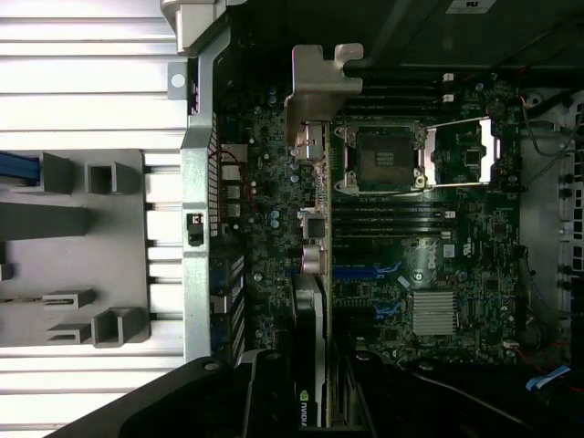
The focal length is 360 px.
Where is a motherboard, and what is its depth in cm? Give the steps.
Location: (421, 198)
Opposite edges: (231, 220), (518, 220)
Size in the image = 518 - 231 = 287 px
Real size ~ 29.6 cm
Distance = focal length * real size / size in the image = 360 * 29.6 / 287 = 37.1 cm
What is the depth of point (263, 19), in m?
0.276
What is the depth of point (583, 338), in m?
0.320
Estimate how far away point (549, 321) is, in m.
0.373
